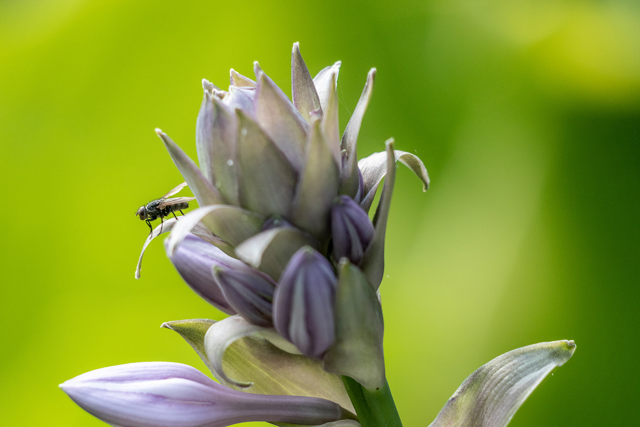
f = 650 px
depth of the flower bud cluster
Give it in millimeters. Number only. 80
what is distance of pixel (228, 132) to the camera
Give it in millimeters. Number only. 80
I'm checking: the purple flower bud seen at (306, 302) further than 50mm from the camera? Yes
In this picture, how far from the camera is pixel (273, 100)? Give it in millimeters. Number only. 80
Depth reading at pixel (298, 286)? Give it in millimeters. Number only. 75
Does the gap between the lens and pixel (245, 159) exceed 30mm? Yes
